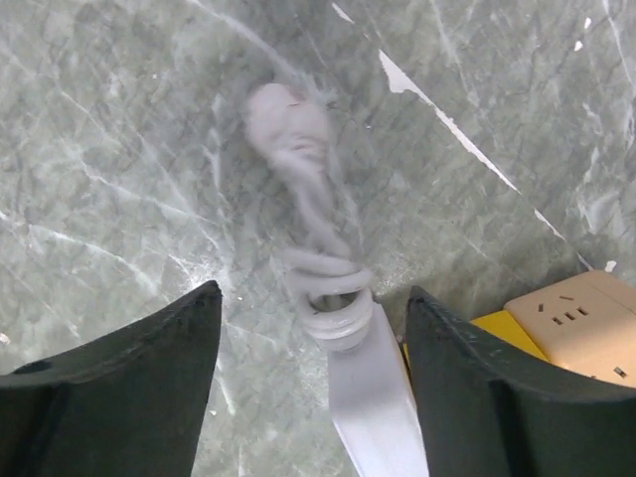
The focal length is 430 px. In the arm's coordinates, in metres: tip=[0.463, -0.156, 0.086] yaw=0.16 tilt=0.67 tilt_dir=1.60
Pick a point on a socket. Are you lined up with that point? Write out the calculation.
Socket: pixel (603, 332)
Where the gripper would land, going straight down: (310, 270)
Gap right in the image ≈ 0.130 m
Gap up in the image ≈ -0.030 m
Image right, in the arm's axes = (cos(yaw), sin(yaw)) = (cos(0.16), sin(0.16)) = (0.987, 0.159)
Image up, in the arm's axes = (-sin(yaw), cos(yaw)) = (-0.159, 0.987)
Move = gap right × image right + gap up × image up = 0.130 × (0.987, 0.159) + (-0.030) × (-0.159, 0.987) = (0.133, -0.009) m
Goal = tip + move = (0.463, -0.156) + (0.133, -0.009) = (0.596, -0.165) m
Length of the move = √(0.133² + (-0.009)²) = 0.133 m
Lined up (within 0.02 m)? 0.133 ≥ 0.02, so no
